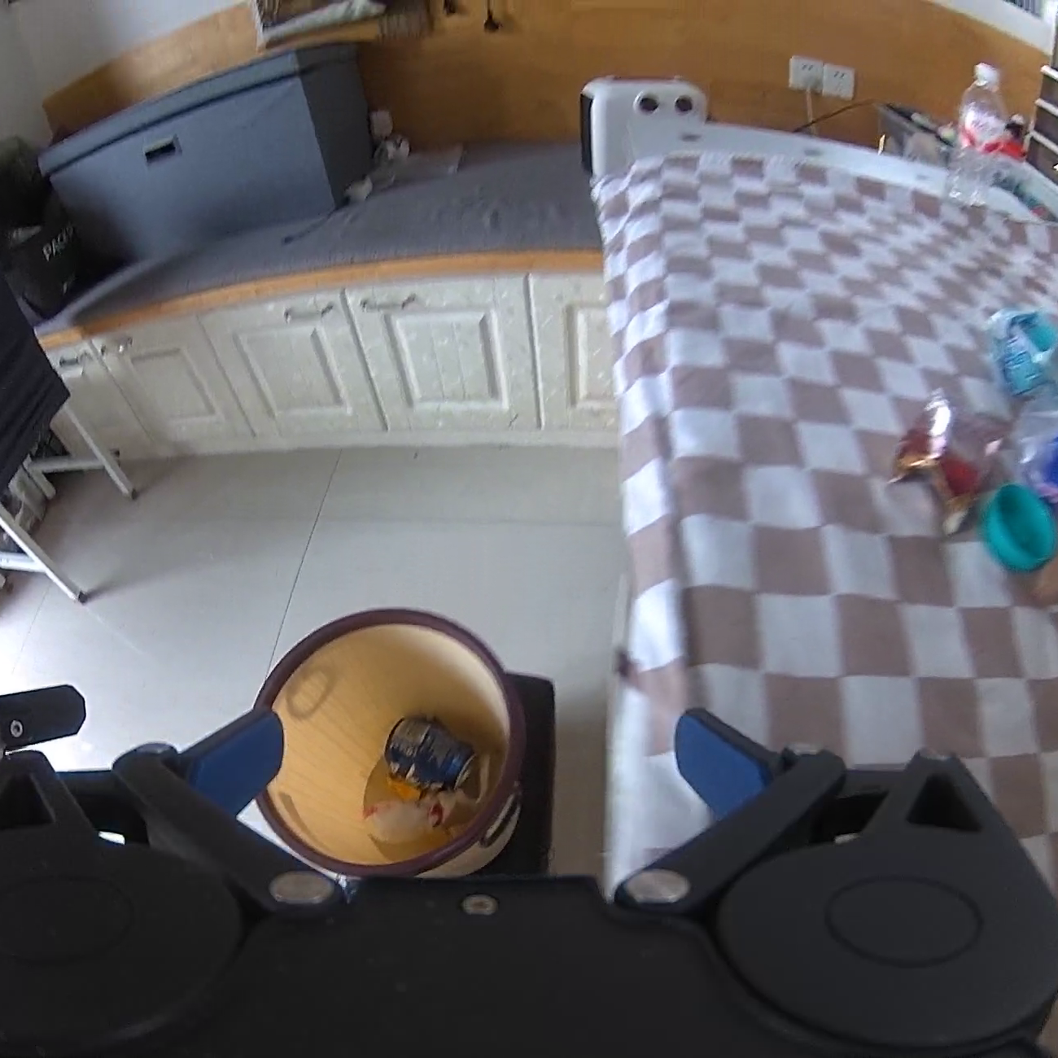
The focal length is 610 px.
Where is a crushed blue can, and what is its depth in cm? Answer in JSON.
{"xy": [423, 754], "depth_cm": 65.3}
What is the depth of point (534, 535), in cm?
119.9
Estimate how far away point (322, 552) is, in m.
1.247
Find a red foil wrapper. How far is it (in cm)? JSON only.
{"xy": [952, 446], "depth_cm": 25.1}
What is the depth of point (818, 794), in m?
0.072
